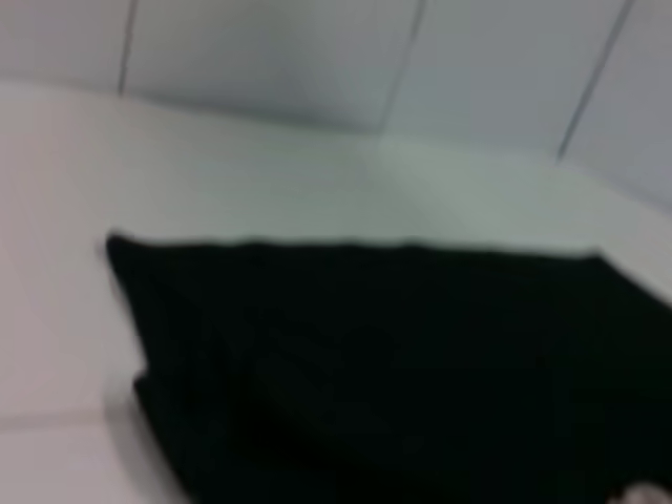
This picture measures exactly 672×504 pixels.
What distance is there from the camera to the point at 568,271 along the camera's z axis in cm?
66.6

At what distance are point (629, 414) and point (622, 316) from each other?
0.17 m

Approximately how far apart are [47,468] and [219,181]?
1.293ft

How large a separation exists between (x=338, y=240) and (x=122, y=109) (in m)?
0.34

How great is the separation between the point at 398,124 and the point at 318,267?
1.604ft

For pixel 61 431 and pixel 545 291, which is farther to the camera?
pixel 545 291

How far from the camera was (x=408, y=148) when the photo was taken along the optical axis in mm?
948

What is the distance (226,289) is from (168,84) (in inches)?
16.60

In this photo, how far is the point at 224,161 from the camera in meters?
0.69

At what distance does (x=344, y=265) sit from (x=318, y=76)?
1.311 feet

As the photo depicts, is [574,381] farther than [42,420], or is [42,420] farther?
[574,381]

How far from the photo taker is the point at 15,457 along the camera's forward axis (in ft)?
0.92

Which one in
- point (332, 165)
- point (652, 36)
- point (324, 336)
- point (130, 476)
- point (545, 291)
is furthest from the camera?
point (652, 36)

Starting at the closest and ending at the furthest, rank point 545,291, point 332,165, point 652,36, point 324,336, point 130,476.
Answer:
point 130,476 → point 324,336 → point 545,291 → point 332,165 → point 652,36

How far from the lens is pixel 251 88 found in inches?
32.53

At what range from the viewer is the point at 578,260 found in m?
0.70

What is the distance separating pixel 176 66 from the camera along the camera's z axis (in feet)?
2.54

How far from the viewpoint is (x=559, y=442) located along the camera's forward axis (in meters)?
0.40

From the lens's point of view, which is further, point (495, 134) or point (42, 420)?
point (495, 134)

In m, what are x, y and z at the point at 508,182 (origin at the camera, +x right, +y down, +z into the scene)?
(0.263, -0.107, 0.938)

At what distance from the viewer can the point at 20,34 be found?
2.274 feet

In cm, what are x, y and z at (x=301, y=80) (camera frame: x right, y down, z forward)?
(-3.5, -23.2, 84.7)

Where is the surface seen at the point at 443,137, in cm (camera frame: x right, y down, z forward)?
(18.1, -18.7, 100.8)
